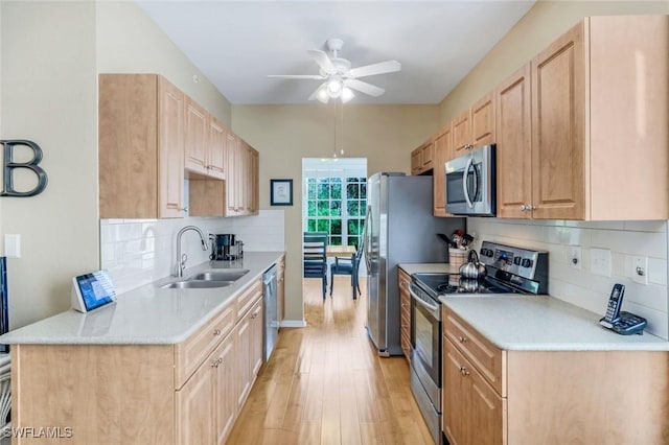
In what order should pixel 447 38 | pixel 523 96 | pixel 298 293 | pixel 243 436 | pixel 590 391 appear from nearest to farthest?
pixel 590 391
pixel 523 96
pixel 243 436
pixel 447 38
pixel 298 293

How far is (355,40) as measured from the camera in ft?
9.23

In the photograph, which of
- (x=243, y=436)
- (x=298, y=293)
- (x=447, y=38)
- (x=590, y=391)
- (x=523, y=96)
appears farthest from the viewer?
(x=298, y=293)

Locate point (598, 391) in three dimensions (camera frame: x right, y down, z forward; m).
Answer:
(1.00, 0.64, 1.39)

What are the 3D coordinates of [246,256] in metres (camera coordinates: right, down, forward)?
(-0.99, 0.38, 4.10)

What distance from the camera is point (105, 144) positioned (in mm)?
1908

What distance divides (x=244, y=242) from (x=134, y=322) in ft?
9.35

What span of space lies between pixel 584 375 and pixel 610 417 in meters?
0.18

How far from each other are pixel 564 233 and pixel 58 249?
2.71m

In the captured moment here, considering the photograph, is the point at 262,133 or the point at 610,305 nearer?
the point at 610,305

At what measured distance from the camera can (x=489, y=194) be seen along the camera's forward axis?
7.20 ft

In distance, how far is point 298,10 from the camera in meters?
2.41

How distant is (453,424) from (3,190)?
2.62 meters

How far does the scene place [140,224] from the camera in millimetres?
2387

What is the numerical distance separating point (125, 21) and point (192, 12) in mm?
430

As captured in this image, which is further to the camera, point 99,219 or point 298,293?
point 298,293

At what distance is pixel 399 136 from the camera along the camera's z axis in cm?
444

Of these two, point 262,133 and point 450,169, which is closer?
point 450,169

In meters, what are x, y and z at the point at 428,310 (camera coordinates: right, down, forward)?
(0.61, 0.57, 2.38)

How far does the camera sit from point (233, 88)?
3.87 meters

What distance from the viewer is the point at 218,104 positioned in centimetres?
396

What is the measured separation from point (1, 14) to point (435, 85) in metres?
3.37

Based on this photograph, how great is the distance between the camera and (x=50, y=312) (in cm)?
191
